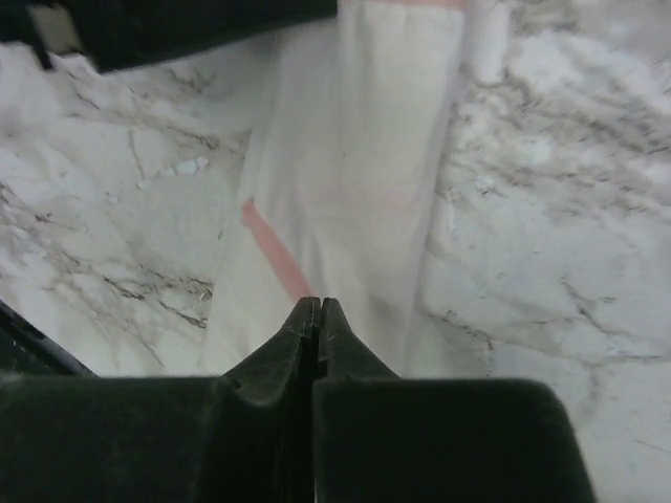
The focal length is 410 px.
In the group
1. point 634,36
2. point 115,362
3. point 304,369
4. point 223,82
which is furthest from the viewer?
point 115,362

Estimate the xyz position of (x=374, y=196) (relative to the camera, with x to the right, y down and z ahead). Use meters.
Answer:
(0.015, -0.025, 0.176)

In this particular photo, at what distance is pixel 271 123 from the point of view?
188 millimetres

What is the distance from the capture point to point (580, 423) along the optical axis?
171mm

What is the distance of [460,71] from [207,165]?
12.4cm

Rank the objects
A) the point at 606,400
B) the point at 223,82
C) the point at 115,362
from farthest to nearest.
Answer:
the point at 115,362
the point at 223,82
the point at 606,400

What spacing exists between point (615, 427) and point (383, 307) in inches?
4.21

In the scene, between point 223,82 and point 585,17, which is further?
point 223,82

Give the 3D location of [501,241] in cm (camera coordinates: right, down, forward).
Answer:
(6.6, -0.5, 16.7)

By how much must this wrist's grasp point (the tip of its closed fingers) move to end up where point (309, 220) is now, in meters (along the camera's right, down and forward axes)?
(-0.008, -0.035, 0.041)

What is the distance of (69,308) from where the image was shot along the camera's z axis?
10.08 inches

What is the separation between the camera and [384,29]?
15.9 centimetres

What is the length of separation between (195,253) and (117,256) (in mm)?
54

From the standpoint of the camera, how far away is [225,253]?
0.210 meters

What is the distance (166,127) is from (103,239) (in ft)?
0.260

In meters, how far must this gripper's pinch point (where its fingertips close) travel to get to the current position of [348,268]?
0.043

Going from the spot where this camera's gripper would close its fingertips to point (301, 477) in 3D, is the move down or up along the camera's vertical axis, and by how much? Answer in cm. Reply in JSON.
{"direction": "down", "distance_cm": 1.8}

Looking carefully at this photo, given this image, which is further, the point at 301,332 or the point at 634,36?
the point at 634,36

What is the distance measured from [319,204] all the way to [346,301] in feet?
0.152

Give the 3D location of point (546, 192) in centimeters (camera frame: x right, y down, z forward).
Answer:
(8.0, -2.4, 15.8)

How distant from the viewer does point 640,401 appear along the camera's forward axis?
0.162m

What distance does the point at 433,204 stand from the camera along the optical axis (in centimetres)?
17.3

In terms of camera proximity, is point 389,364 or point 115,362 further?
point 115,362

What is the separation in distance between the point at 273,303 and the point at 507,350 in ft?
0.365

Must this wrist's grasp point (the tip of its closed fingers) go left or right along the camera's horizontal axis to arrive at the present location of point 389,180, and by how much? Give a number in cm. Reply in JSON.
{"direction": "right", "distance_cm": 2.7}

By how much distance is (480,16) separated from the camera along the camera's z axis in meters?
0.153

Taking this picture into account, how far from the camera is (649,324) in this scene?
0.511ft
